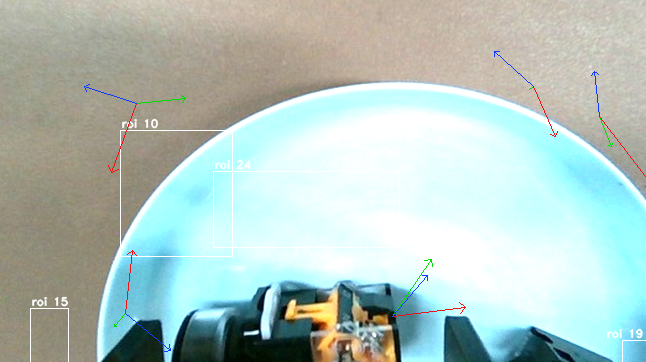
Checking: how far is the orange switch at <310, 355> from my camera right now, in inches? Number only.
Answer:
5
